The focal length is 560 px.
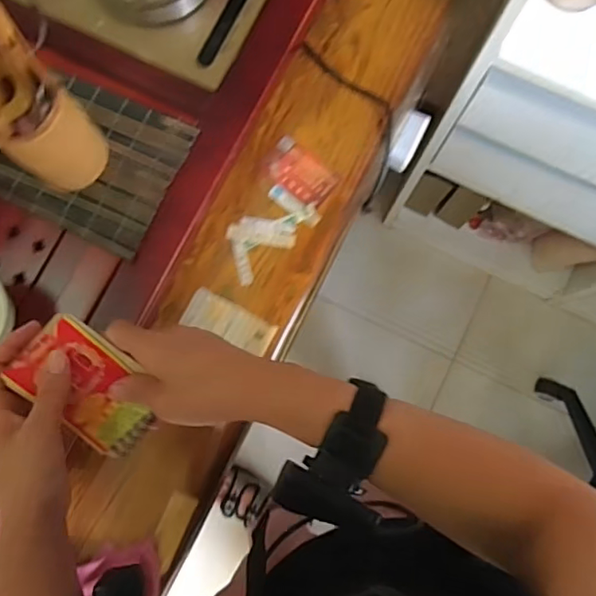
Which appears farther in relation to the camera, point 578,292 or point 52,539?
point 578,292

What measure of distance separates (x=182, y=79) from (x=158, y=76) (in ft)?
0.086

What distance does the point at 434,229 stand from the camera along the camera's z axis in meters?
1.352

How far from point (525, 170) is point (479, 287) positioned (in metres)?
0.517

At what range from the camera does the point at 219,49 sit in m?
0.599

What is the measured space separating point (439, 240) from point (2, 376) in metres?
1.133

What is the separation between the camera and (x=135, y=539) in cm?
60.2

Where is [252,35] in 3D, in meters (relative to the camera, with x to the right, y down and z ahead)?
(-0.051, -0.284, 0.605)

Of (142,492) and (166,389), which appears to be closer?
(166,389)

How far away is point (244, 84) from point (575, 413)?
42.83 inches

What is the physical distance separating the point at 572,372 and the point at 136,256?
1138 mm

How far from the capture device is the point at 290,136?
663mm

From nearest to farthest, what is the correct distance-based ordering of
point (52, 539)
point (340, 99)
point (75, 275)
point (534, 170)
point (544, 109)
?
point (52, 539) < point (75, 275) < point (340, 99) < point (544, 109) < point (534, 170)

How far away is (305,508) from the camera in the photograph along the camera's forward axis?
0.373 m

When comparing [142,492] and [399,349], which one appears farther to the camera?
[399,349]

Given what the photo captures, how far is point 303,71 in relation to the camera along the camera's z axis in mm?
670

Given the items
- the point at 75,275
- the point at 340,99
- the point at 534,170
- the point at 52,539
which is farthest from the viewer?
the point at 534,170

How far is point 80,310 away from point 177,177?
6.68 inches

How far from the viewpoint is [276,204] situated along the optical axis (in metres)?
0.650

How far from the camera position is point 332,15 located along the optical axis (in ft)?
2.256

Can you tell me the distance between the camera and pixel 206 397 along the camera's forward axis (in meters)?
0.384

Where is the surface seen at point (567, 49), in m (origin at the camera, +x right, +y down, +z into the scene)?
(0.367, -0.341, 0.783)

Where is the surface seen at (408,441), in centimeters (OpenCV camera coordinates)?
(6.5, 8.5, 33.6)
